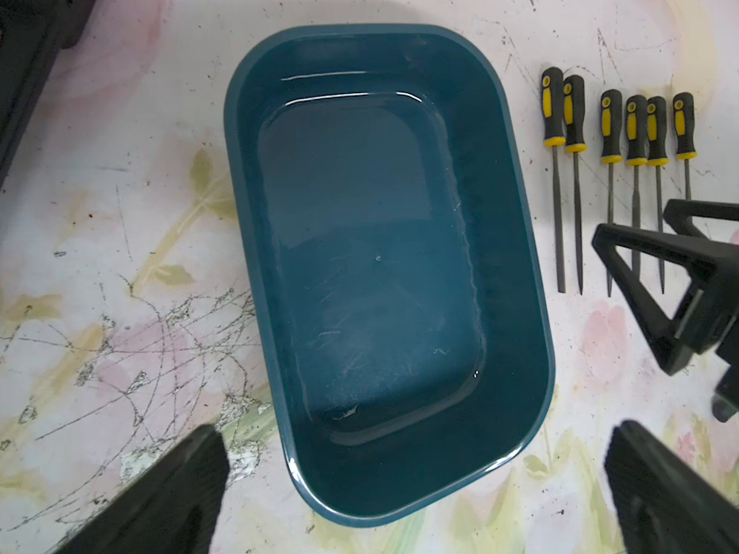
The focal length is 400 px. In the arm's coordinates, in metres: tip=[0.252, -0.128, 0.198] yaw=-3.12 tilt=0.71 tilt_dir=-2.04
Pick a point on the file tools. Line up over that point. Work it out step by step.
File tools: at (609, 126)
Going straight down, the gripper lands at: (312, 341)
Error right in the image ≈ 0.255 m
Error up in the image ≈ 0.165 m
Image right, in the arm's axes = (cos(yaw), sin(yaw)) = (cos(-3.12), sin(-3.12)) = (-1.000, -0.022)
Image up, in the arm's axes = (-sin(yaw), cos(yaw)) = (0.022, -1.000)
Move = error right * image right + error up * image up = 0.255 * (-1.000, -0.022) + 0.165 * (0.022, -1.000) = (-0.251, -0.171) m
New position = tip + move = (0.252, -0.128) + (-0.251, -0.171) = (0.001, -0.299) m
Length of the move = sqrt((-0.251)^2 + (-0.171)^2) = 0.304 m
Lined up already (within 0.02 m)? 0.304 >= 0.02, so no
